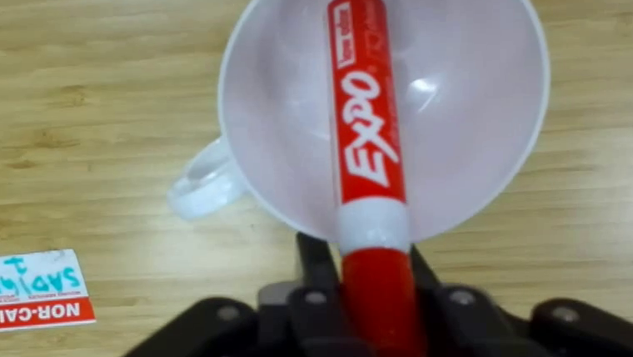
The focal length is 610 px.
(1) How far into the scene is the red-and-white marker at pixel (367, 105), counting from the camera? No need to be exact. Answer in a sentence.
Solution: By my estimate, the red-and-white marker at pixel (367, 105) is 16 cm from the camera.
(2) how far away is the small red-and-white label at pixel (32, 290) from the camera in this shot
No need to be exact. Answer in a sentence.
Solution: Along the camera's viewing axis, the small red-and-white label at pixel (32, 290) is 26 cm out.
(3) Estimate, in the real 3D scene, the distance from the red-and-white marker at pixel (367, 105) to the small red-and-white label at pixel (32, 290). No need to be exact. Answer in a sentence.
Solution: The estimated distance from the small red-and-white label at pixel (32, 290) to the red-and-white marker at pixel (367, 105) is 18 cm.
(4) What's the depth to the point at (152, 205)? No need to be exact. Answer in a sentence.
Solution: Relative to the camera, the point at (152, 205) sits at a depth of 24 cm.
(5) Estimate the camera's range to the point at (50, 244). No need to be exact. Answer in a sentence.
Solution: From the viewpoint of this photo, the point at (50, 244) is 25 cm away.
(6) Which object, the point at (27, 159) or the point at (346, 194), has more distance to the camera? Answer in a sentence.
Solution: Ranking the point at (27, 159) and the point at (346, 194) by depth, the farther comes out as the point at (27, 159).
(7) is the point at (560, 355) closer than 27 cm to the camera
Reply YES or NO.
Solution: YES
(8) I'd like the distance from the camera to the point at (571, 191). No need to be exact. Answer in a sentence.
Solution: By my estimate, the point at (571, 191) is 24 cm from the camera.
